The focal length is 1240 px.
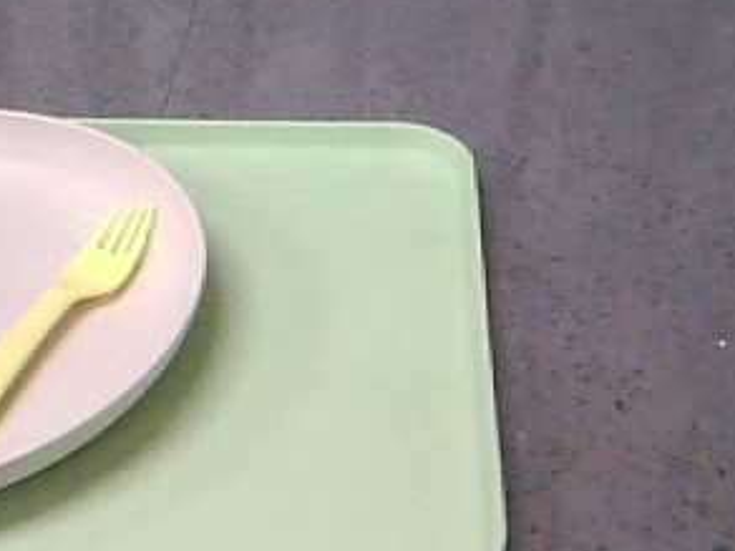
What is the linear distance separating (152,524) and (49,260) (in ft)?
0.48

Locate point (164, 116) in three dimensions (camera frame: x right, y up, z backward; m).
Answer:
(-0.095, 0.074, -0.580)

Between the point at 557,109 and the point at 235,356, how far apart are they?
0.22m

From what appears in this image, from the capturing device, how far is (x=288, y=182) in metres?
0.53

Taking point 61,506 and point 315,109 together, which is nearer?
point 61,506

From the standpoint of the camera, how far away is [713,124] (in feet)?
1.89

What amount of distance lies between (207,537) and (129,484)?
3.5 cm

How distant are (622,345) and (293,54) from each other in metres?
0.26

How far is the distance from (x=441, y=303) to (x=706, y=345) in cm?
9.5

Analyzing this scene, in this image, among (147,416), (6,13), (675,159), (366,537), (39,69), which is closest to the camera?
(366,537)

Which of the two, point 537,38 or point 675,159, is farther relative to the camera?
point 537,38

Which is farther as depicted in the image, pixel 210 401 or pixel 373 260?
pixel 373 260

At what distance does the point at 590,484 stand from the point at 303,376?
0.10 m

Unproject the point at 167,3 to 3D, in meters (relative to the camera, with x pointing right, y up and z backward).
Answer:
(-0.109, 0.148, -0.679)

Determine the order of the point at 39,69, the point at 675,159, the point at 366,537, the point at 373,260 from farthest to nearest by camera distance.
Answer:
1. the point at 39,69
2. the point at 675,159
3. the point at 373,260
4. the point at 366,537

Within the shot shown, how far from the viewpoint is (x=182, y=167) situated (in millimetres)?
542

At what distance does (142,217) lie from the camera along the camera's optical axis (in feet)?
1.58

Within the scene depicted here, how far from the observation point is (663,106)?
0.59 meters

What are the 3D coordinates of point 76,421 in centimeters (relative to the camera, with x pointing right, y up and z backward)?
(-8.9, -4.5, -37.2)

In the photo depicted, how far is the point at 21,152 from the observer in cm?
51.6

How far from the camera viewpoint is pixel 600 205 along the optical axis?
526 mm

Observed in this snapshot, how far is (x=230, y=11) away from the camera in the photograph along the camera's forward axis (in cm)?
67.0

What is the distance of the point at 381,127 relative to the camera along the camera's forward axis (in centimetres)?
54.9
